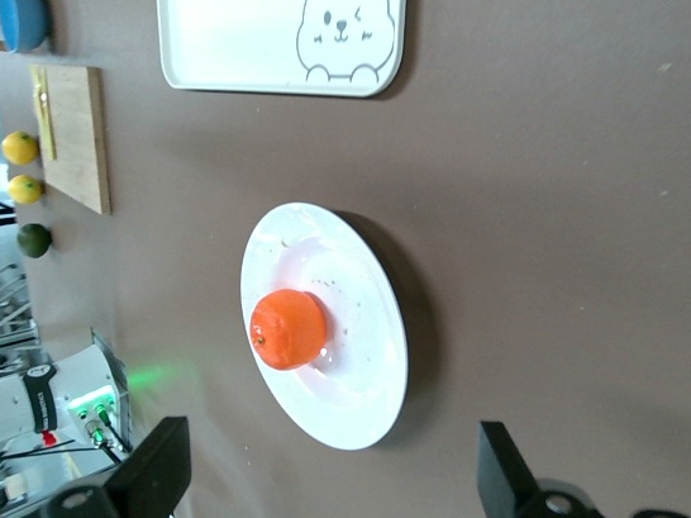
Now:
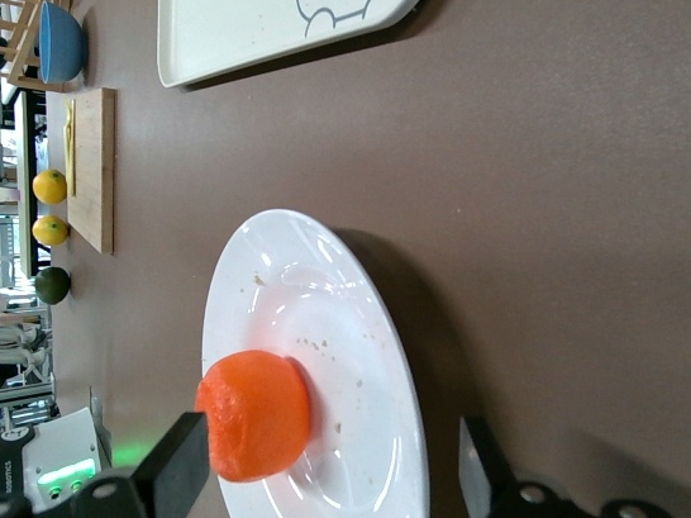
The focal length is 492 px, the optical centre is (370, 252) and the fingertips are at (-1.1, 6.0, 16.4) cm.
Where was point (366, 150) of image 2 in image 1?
[354, 163]
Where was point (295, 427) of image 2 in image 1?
[318, 333]
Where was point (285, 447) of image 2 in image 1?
[313, 346]
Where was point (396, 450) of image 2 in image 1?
[385, 340]
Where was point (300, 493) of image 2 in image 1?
[320, 374]
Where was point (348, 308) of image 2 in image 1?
[350, 261]
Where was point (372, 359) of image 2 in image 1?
[367, 290]
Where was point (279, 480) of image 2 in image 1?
[305, 367]
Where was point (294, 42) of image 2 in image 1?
[297, 84]
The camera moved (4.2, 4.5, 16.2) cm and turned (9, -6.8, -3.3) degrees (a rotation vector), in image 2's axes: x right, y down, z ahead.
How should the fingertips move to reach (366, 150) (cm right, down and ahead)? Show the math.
In image 1: (354, 163)
Lens distortion: small
With the camera's turn undone = (354, 163) rotated by (-9, 6.8, 3.3) degrees = (415, 242)
Disparity in y = 242 - 150 = 92 px
Pixels from centre = 242 - 252 = -10 px
Depth = (focal length * move down - pixels from centre * move ahead) / disparity = (492 * 4.5 - (-10) * 16.2) / 92 = (2214 - (-162)) / 92 = 2376 / 92 = 25.8 cm
Right of the camera = (x - centre x) * depth / focal length = (366 - 370) * 25.8 / 492 = -0.2 cm
Down from the camera = (y - centre y) * depth / focal length = (150 - 252) * 25.8 / 492 = -5.3 cm
From the fingertips = (right, down, depth) - fingertips = (-0.2, -5.3, 25.8) - (-1.1, 6.0, 16.4) = (0.9, -11.3, 9.4) cm
Between the fingers? no
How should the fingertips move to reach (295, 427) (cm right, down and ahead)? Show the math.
In image 1: (318, 333)
Lens distortion: small
With the camera's turn undone = (318, 333) rotated by (-9, 6.8, 3.3) degrees = (369, 413)
Disparity in x = 369 - 295 = 74 px
Pixels from centre = 369 - 370 = -1 px
Depth = (focal length * move right - pixels from centre * move ahead) / disparity = (492 * 4.2 - (-1) * 16.2) / 74 = (2066.4 - (-16.2)) / 74 = 2082.6 / 74 = 28.1 cm
Right of the camera = (x - centre x) * depth / focal length = (295 - 370) * 28.1 / 492 = -4.3 cm
Down from the camera = (y - centre y) * depth / focal length = (427 - 252) * 28.1 / 492 = 10.0 cm
From the fingertips = (right, down, depth) - fingertips = (-4.3, 10.0, 28.1) - (-1.1, 6.0, 16.4) = (-3.2, 4.0, 11.7) cm
Between the fingers? no
